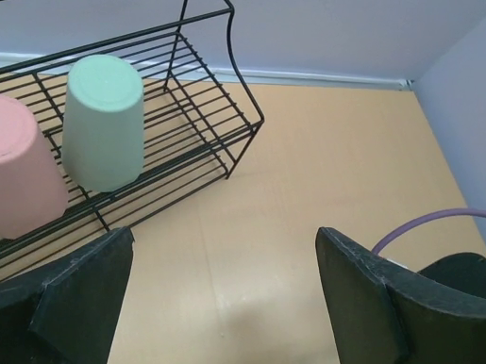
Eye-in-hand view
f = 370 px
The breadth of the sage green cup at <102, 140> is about 3 inches.
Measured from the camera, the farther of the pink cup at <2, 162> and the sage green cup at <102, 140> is the sage green cup.
